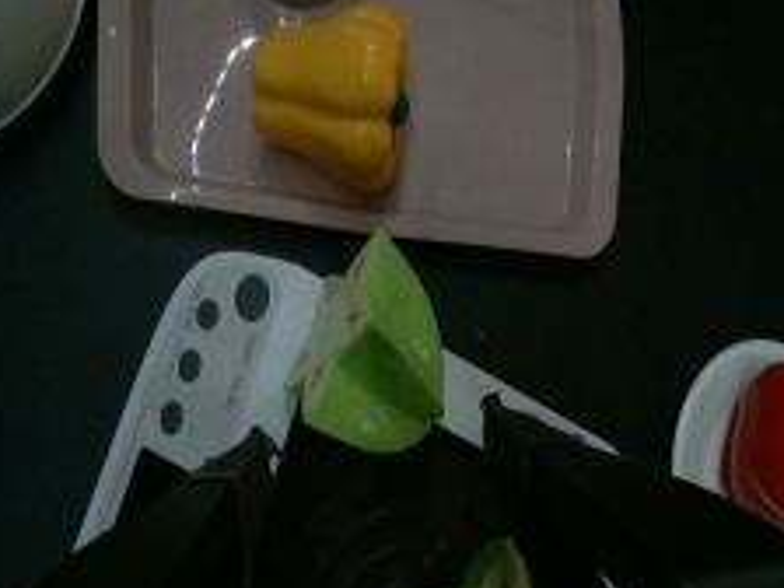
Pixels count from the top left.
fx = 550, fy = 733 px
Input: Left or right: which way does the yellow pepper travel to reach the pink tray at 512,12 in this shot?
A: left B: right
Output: B
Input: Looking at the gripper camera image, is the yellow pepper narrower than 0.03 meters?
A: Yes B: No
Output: B
